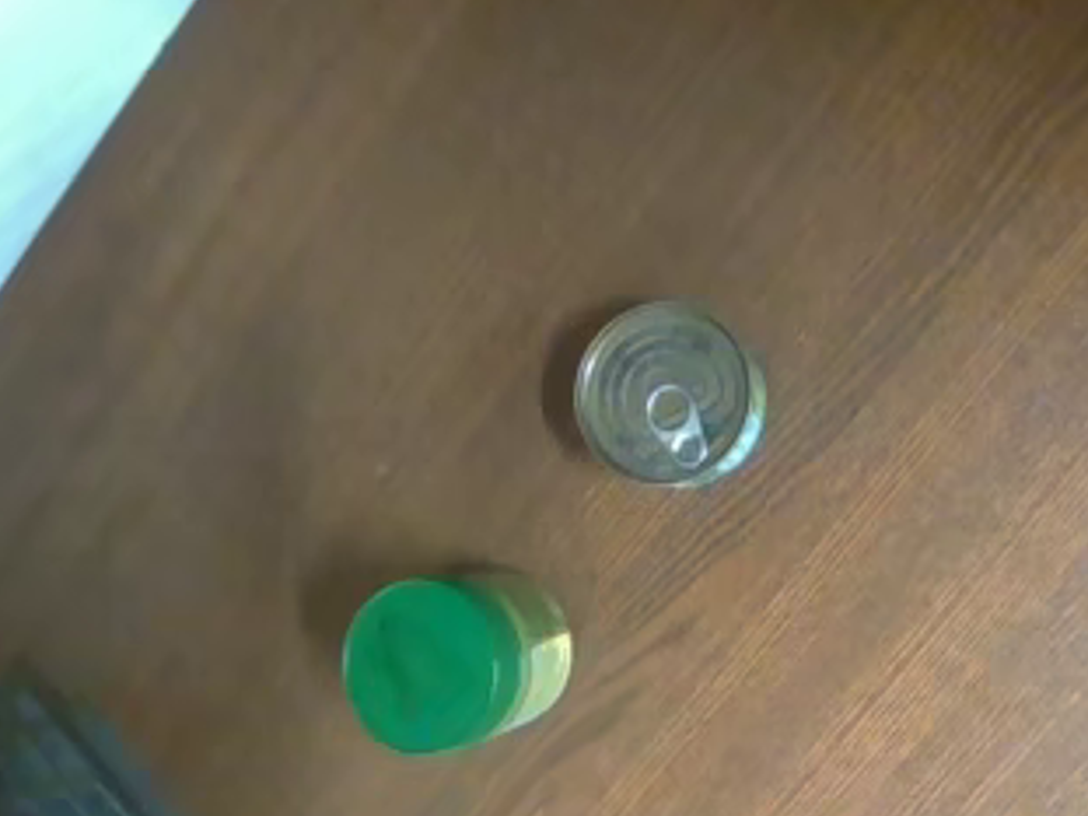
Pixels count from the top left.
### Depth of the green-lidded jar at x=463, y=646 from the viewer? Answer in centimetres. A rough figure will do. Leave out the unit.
42

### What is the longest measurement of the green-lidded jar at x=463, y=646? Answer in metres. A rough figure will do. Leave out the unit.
0.09

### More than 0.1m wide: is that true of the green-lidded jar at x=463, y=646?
No

